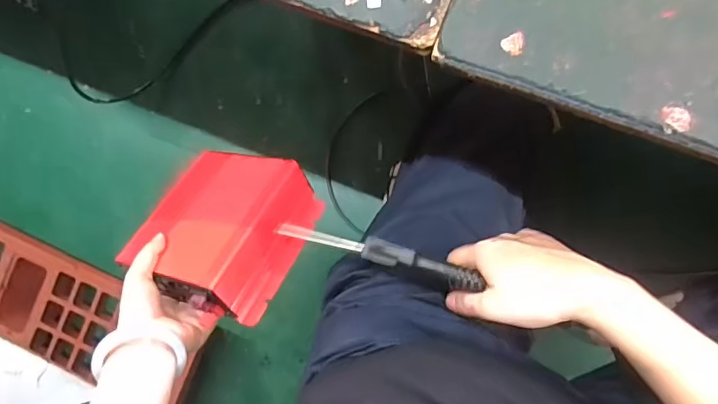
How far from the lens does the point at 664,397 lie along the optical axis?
329 millimetres

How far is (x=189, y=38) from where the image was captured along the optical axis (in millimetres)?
1099

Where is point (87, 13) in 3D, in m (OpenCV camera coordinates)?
(-0.589, -0.410, 1.094)

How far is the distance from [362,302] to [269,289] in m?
0.110

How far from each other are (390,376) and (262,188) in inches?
10.11

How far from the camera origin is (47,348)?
0.986m

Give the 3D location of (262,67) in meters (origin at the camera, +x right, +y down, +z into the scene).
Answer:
(-0.207, -0.288, 1.081)

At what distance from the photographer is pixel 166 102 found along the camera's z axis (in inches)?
43.61

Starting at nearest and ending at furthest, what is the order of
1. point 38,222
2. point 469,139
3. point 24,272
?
point 469,139
point 24,272
point 38,222

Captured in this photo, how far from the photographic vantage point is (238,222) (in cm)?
52.3

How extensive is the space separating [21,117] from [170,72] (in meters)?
0.353

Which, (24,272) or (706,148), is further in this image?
(24,272)

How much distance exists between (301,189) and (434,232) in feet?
0.508

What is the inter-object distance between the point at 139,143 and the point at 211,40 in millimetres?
275

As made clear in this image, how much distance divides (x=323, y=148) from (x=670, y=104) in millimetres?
804

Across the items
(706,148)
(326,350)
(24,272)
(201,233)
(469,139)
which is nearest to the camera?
(706,148)

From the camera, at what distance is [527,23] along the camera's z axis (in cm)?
31.5

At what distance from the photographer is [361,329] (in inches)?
17.67

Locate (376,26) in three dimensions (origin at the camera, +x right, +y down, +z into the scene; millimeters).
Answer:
(11, -114, 328)

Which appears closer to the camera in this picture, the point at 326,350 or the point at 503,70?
the point at 503,70

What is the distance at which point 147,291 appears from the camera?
1.563 ft

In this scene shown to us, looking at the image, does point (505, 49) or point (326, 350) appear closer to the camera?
point (505, 49)

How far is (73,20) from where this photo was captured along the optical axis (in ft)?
3.695
